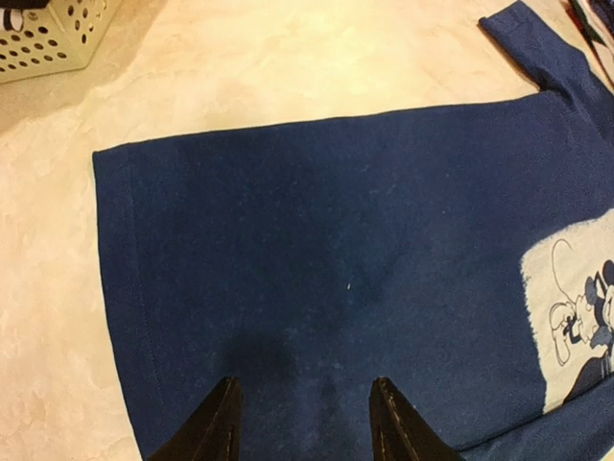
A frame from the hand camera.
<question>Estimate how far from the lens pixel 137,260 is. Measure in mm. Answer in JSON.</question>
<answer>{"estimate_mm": 171}</answer>
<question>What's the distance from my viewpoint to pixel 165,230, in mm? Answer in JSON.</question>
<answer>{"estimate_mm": 178}</answer>
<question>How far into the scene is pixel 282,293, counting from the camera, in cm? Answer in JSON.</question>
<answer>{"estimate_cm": 17.4}</answer>
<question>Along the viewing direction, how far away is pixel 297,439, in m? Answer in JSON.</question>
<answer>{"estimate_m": 0.153}</answer>
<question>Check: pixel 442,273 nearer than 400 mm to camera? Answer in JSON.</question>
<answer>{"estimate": true}</answer>
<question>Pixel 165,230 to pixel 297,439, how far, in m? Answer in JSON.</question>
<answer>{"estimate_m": 0.140}</answer>
